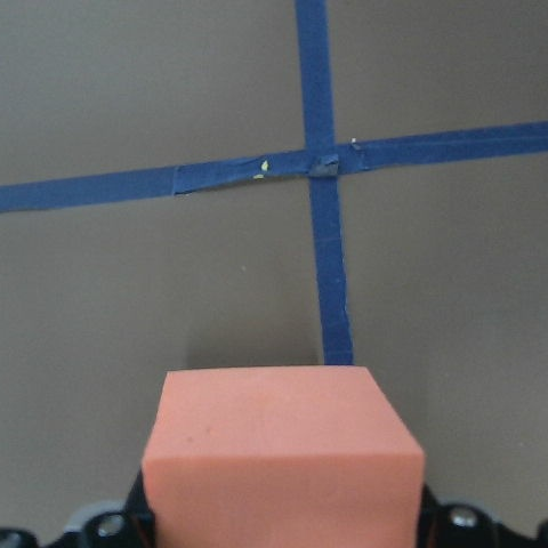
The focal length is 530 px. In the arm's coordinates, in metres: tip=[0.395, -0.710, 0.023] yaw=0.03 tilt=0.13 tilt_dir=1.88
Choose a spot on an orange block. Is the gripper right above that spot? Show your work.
Orange block: pixel (267, 457)
Going straight down, the gripper lands at: (270, 466)
Gap right in the image ≈ -0.001 m
Gap up in the image ≈ 0.018 m
Image right, in the arm's axes = (cos(yaw), sin(yaw)) = (cos(0.03), sin(0.03)) = (1.000, 0.030)
Image up, in the arm's axes = (-sin(yaw), cos(yaw)) = (-0.030, 1.000)
Move = gap right × image right + gap up × image up = -0.001 × (1.000, 0.030) + 0.018 × (-0.030, 1.000) = (-0.002, 0.018) m
Target = tip + move = (0.395, -0.710) + (-0.002, 0.018) = (0.393, -0.692) m
Distance to move = √((-0.002)² + 0.018²) = 0.018 m
Lined up (within 0.02 m)? 0.018 < 0.02, so yes
